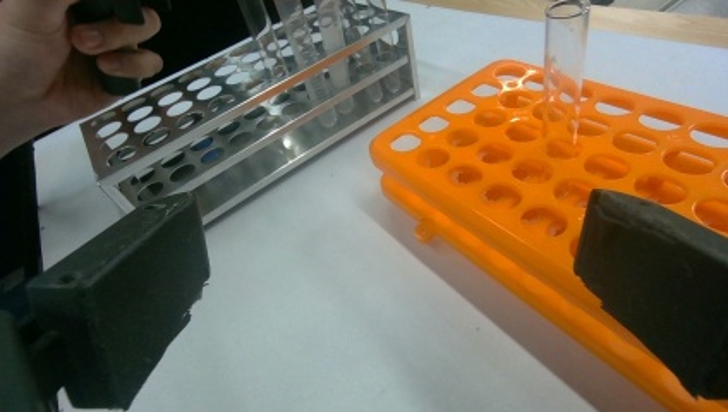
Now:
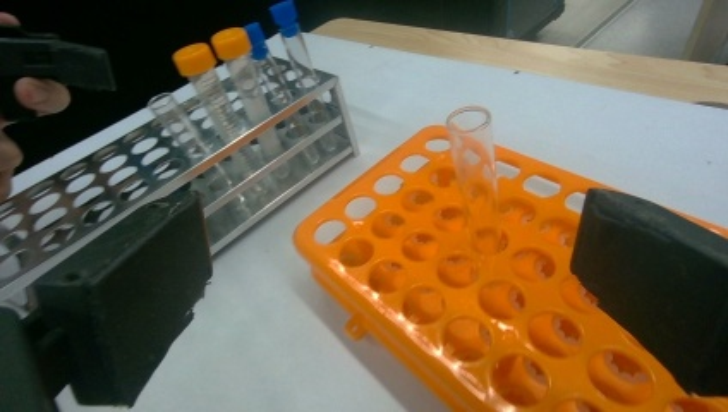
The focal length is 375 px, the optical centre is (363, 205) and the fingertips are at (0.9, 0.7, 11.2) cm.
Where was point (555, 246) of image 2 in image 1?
[629, 153]
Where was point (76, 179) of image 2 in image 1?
[135, 110]
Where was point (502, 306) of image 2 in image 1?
[576, 198]
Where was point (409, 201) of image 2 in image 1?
[481, 120]
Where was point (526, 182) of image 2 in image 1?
[598, 105]
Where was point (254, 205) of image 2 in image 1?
[319, 135]
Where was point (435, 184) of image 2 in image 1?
[506, 106]
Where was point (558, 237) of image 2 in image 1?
[632, 146]
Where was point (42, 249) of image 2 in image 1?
[108, 165]
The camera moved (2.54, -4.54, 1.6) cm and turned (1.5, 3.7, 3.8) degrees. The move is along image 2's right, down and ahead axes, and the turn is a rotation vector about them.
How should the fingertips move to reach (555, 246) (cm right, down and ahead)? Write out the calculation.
Match in image 1: (629, 153)
Lens distortion: small
Corrected for the turn = (629, 153) rotated by (-1.5, -3.7, -3.8) degrees = (590, 149)
Parallax in y = 149 - 246 = -97 px
Pixels from centre = 149 - 205 = -56 px
Depth = (focal length * move down - pixels from centre * move ahead) / parallax = (375 * (-4.54) - (-56) * 1.6) / (-97) = (-1702.5 - (-89.6)) / (-97) = -1612.9 / (-97) = 16.6 cm
Right of the camera = (x - centre x) * depth / focal length = (555 - 363) * 16.6 / 375 = 8.5 cm
Down from the camera = (y - centre y) * depth / focal length = (246 - 205) * 16.6 / 375 = 1.8 cm
From the fingertips = (right, down, depth) - fingertips = (8.5, 1.8, 16.6) - (0.9, 0.7, 11.2) = (7.6, 1.1, 5.4) cm
Between the fingers? no
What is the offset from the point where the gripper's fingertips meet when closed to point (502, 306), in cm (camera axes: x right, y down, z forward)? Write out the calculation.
Match in image 1: (576, 198)
Lens distortion: small
Corrected for the turn = (576, 198) rotated by (-1.5, -3.7, -3.8) degrees = (544, 195)
Parallax in y = 195 - 306 = -111 px
Pixels from centre = 195 - 205 = -10 px
Depth = (focal length * move down - pixels from centre * move ahead) / parallax = (375 * (-4.54) - (-10) * 1.6) / (-111) = (-1702.5 - (-16)) / (-111) = -1686.5 / (-111) = 15.2 cm
Right of the camera = (x - centre x) * depth / focal length = (502 - 363) * 15.2 / 375 = 5.6 cm
Down from the camera = (y - centre y) * depth / focal length = (306 - 205) * 15.2 / 375 = 4.1 cm
From the fingertips = (right, down, depth) - fingertips = (5.6, 4.1, 15.2) - (0.9, 0.7, 11.2) = (4.7, 3.4, 4.0) cm
Between the fingers? no
